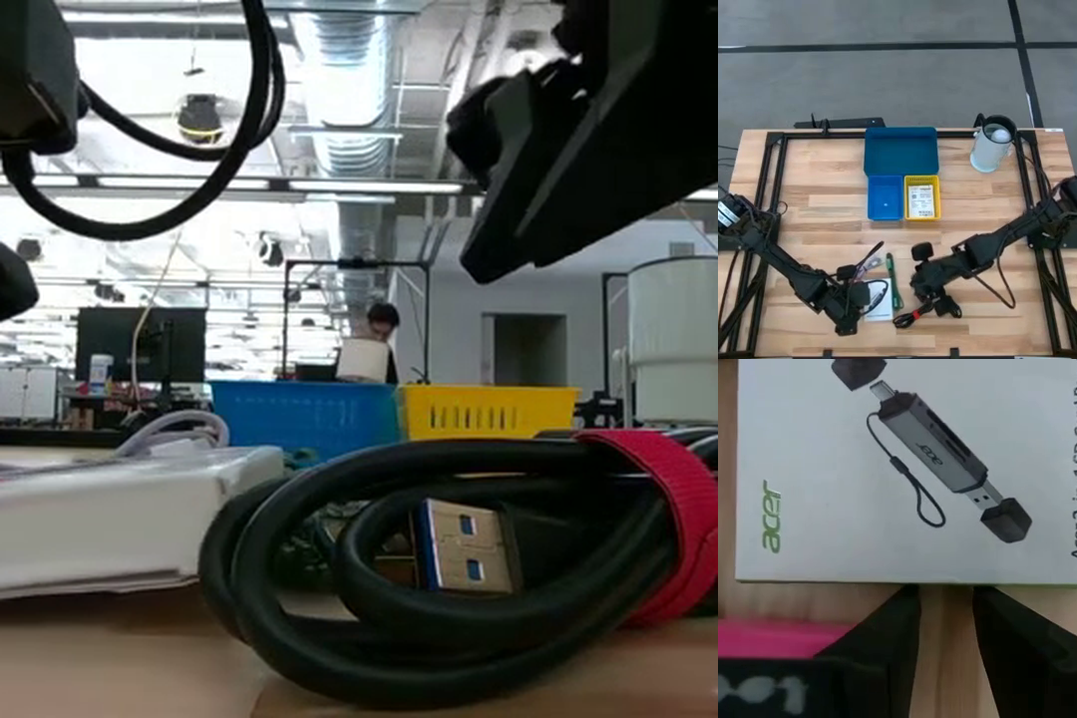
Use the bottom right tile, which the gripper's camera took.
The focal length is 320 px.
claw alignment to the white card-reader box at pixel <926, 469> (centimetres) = left 0.8 / up 4.3
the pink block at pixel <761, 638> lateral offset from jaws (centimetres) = left 5.1
